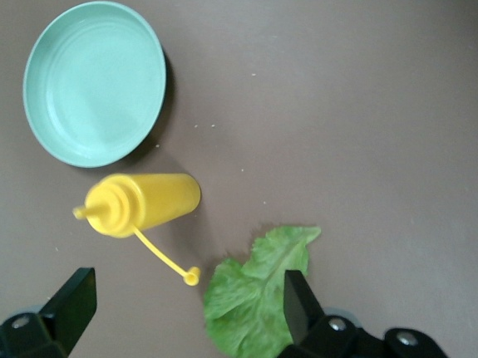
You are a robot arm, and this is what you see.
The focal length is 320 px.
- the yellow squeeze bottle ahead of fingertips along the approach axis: 7cm
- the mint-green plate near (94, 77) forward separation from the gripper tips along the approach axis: 26cm
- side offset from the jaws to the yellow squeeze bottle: left: 5cm
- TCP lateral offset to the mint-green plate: left: 14cm
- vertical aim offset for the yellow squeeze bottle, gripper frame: up: 2cm
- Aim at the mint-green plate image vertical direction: up
